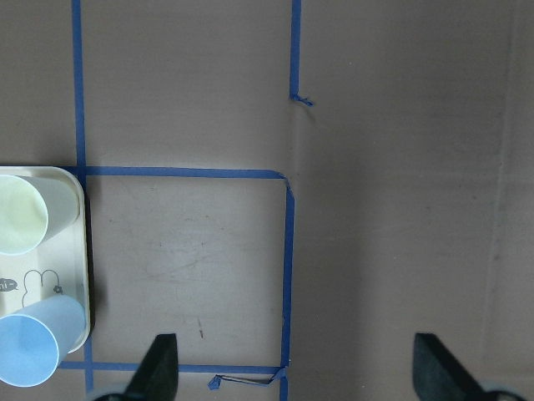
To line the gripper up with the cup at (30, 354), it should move 27.7 cm left and 14.0 cm down.
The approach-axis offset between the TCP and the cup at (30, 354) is 24.8 cm.
